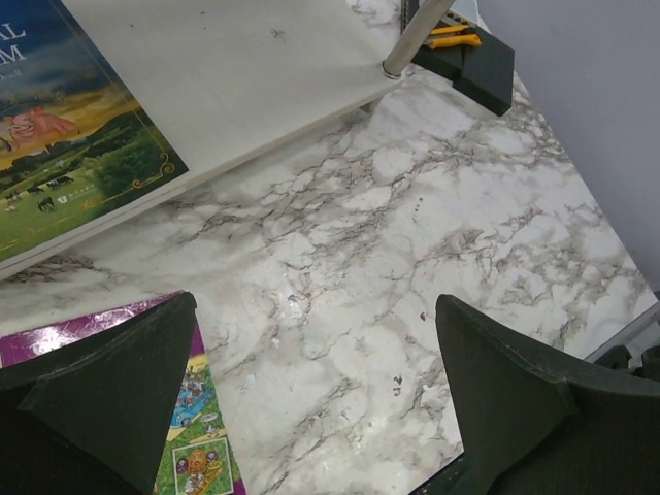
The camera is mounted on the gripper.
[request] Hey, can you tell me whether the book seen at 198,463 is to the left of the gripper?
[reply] yep
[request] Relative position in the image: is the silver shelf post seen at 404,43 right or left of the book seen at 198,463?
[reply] right
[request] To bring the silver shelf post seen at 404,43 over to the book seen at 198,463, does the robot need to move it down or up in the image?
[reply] down
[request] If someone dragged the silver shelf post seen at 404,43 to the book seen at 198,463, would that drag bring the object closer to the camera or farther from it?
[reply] closer
